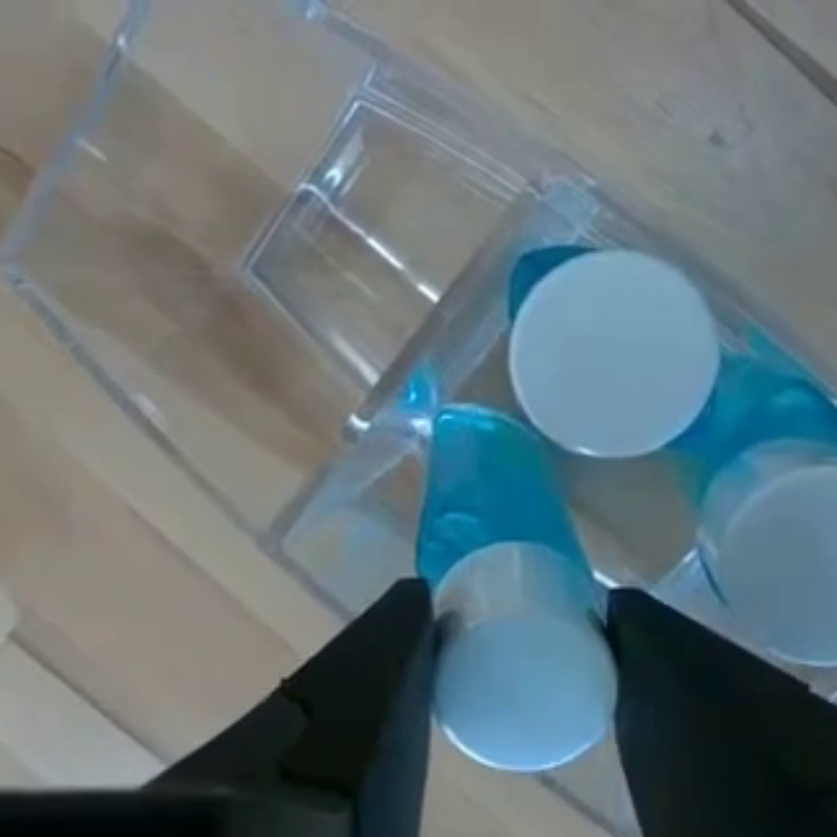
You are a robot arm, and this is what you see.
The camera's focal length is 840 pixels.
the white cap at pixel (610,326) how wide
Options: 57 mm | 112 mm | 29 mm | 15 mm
29 mm
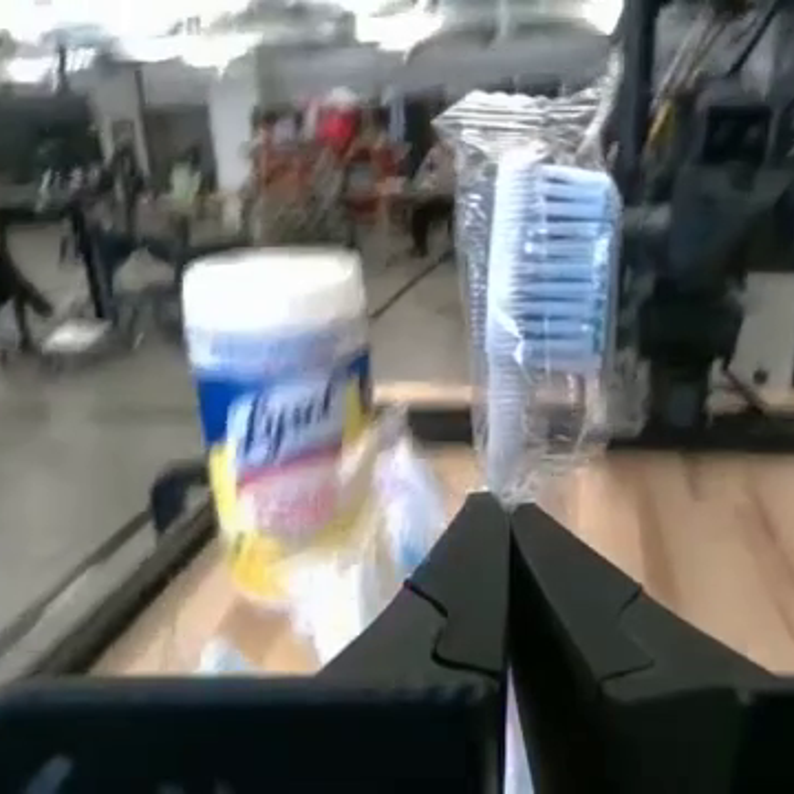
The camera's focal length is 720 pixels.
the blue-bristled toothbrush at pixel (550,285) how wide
16 mm
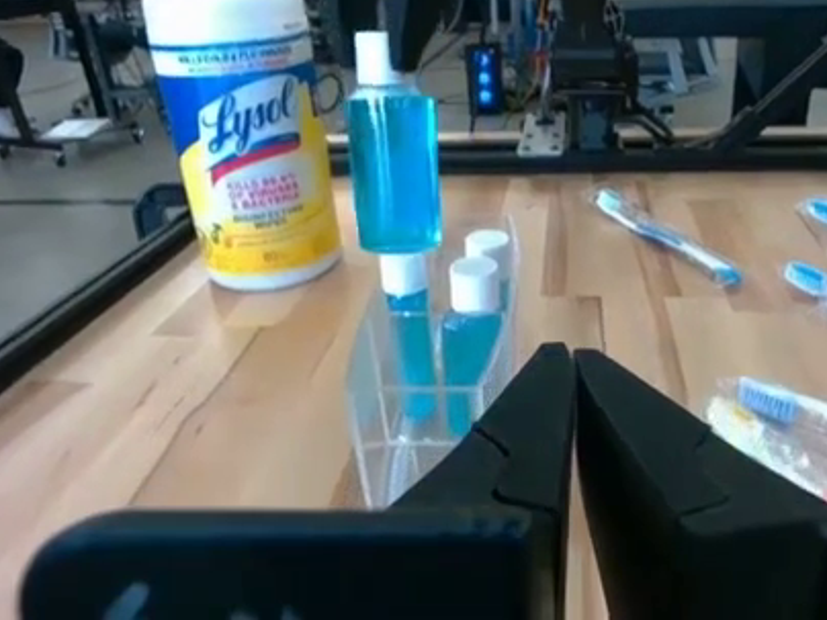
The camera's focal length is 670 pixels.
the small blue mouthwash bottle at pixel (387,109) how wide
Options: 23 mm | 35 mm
35 mm
